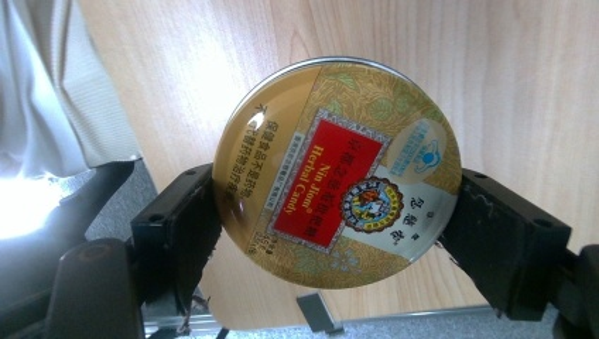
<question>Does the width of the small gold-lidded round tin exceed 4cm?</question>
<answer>yes</answer>
